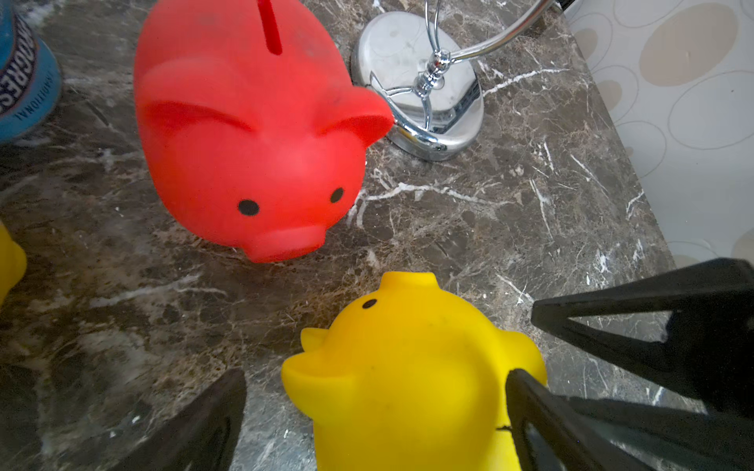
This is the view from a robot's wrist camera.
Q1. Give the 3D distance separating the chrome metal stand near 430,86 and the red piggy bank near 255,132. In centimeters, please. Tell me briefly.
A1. Around 20.9 cm.

